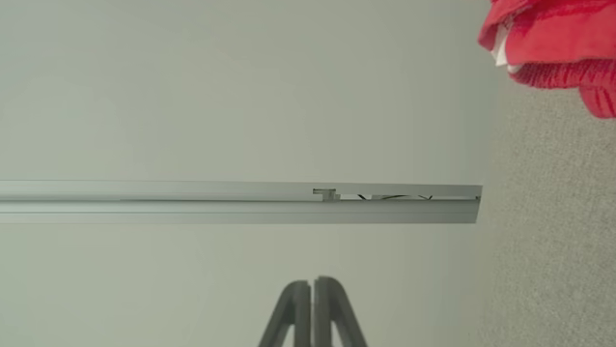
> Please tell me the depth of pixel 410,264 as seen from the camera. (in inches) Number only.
30.9
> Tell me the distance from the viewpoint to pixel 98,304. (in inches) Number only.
31.6
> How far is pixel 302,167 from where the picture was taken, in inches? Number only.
29.3
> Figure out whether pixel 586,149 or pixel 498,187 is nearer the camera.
pixel 586,149
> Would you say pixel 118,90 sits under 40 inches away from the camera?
Yes
